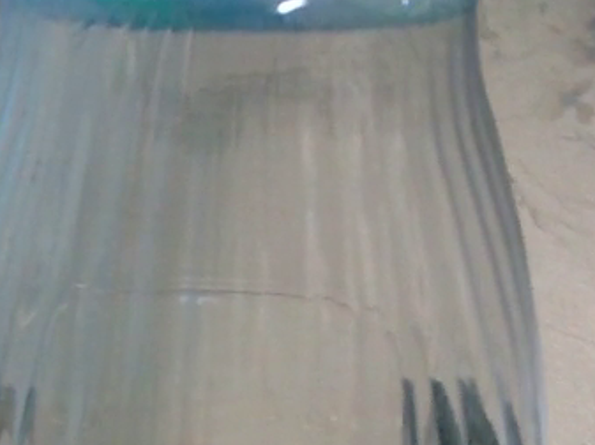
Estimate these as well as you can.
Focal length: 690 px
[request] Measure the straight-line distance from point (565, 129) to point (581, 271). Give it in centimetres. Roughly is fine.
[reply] 10
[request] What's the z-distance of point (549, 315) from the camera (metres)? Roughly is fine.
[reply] 0.29
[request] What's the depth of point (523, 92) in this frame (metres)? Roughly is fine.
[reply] 0.40
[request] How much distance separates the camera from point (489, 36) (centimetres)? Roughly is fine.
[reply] 45
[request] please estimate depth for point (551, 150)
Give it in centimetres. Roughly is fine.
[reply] 36
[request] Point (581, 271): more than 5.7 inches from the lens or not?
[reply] Yes.
